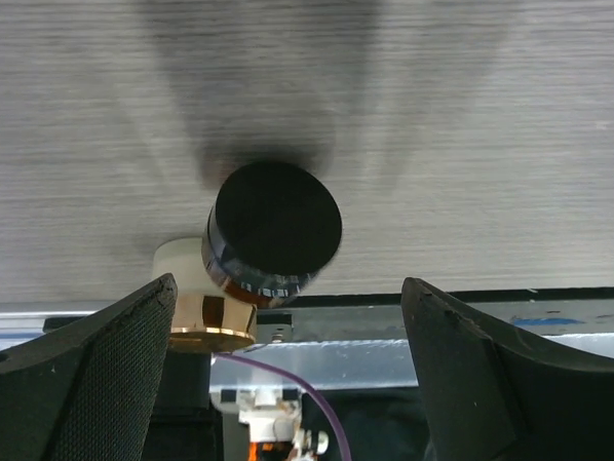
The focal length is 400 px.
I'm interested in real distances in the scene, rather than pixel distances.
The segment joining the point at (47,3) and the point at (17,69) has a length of 0.026 m.
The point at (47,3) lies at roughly 0.091 m from the camera.
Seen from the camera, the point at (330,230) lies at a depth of 0.141 m.
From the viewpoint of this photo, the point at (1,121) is 0.124 m away.
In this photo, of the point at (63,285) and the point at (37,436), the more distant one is the point at (63,285).
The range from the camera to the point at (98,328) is 0.091 m.
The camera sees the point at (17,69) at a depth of 0.107 m.
